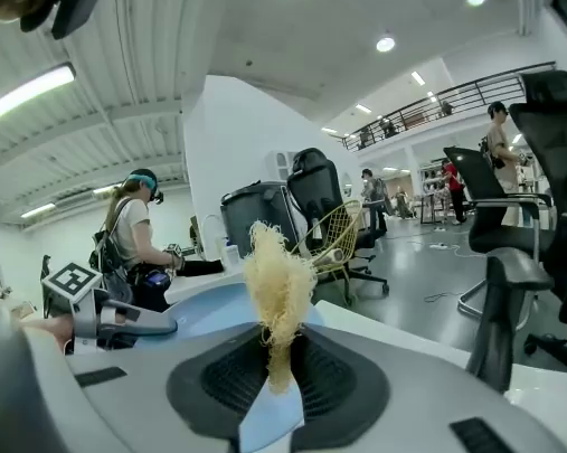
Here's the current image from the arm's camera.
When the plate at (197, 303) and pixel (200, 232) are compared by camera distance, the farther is pixel (200, 232).
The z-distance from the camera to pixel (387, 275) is 140.9 centimeters.
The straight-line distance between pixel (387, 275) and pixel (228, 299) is 161.2 centimeters.
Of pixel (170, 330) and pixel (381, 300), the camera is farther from pixel (381, 300).
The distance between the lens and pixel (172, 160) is 317.9 centimeters.
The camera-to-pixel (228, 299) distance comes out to 26.4 centimeters.
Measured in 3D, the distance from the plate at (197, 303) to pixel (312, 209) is 113.1 centimeters.
